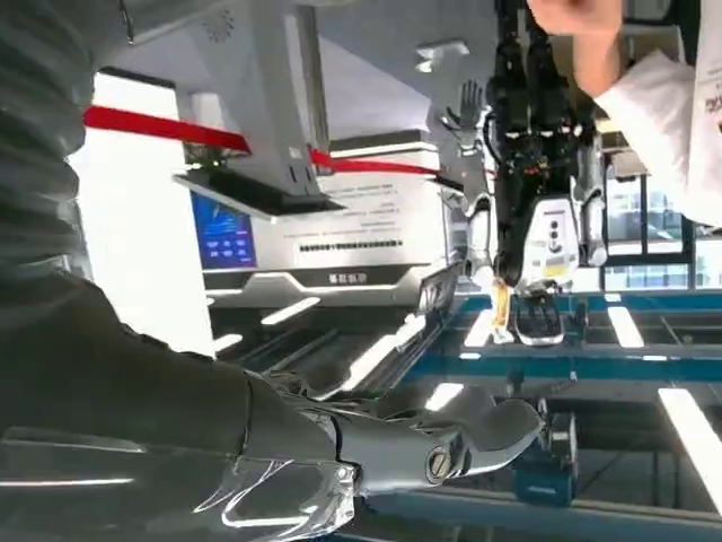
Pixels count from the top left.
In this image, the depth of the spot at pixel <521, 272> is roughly 1981 mm.
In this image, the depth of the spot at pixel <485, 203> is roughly 1978 mm.
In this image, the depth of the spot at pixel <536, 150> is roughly 2025 mm.
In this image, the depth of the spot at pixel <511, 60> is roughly 2107 mm.
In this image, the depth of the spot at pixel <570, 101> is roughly 2186 mm.
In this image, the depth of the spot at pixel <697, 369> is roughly 3892 mm.
